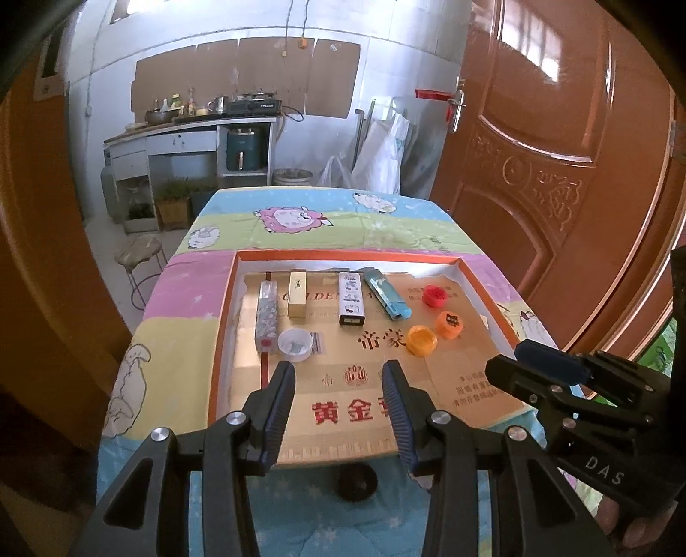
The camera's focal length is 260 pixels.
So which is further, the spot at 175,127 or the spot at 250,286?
The spot at 175,127 is deeper.
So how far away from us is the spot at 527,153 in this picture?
The camera is 0.514 meters from the spot at 527,153.
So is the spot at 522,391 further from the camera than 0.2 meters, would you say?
no
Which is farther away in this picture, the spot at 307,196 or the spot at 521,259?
The spot at 521,259 is deeper.
